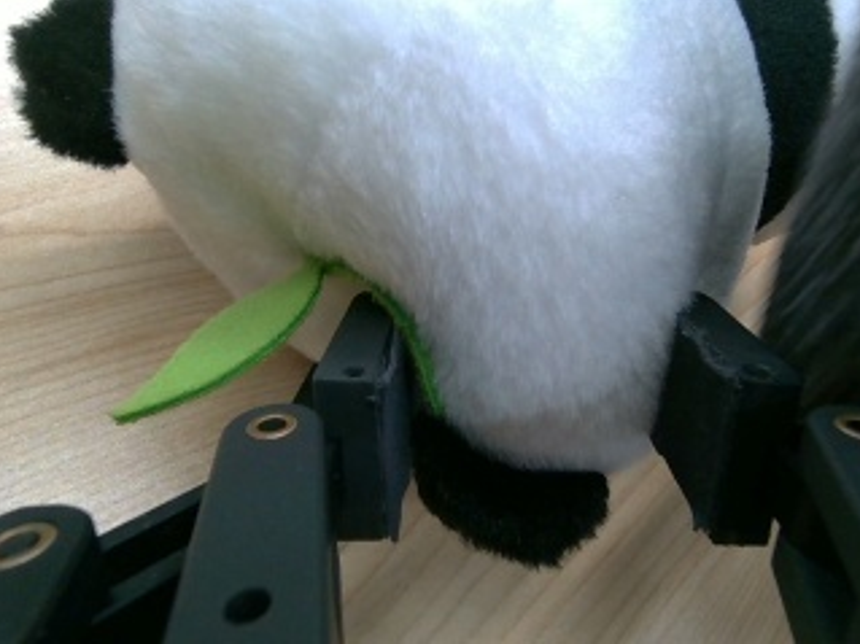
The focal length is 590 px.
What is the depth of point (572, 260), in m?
0.078
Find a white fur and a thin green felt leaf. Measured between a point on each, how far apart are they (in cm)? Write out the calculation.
White fur: at (500, 146), depth: about 7.5 cm
Thin green felt leaf: at (235, 340), depth: about 8.2 cm
Difference across the image: about 4.4 cm
Depth difference = 8.2 - 7.5 = 0.7 cm
Straight-line distance = sqrt(difference across the image^2 + depth difference^2) = sqrt(4.4^2 + 0.7^2) = 4.5 cm
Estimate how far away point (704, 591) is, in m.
0.165
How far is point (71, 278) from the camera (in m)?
0.140
